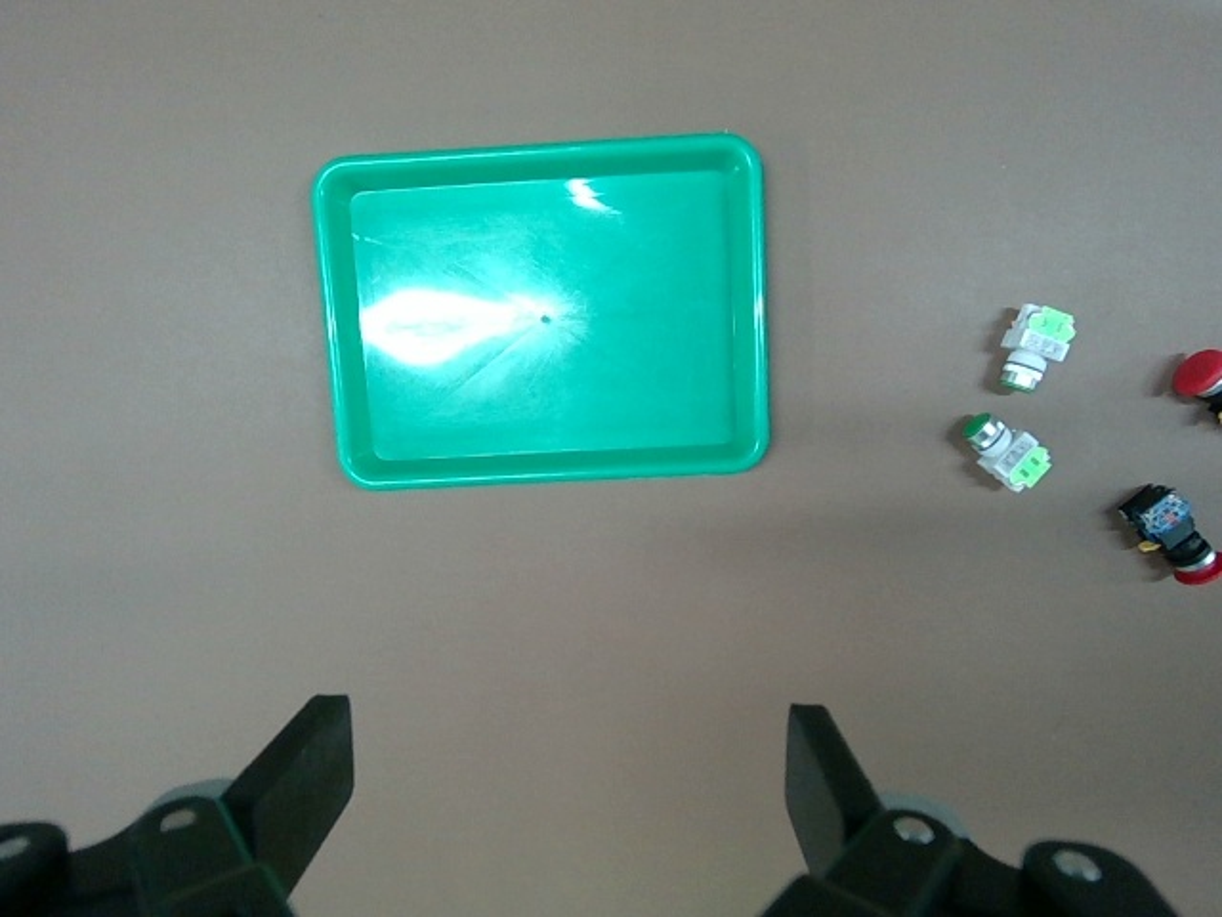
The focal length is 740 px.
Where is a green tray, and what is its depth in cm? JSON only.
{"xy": [631, 365], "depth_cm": 58.9}
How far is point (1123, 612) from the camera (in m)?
0.615
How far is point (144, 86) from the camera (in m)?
0.566
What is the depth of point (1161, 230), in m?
0.571
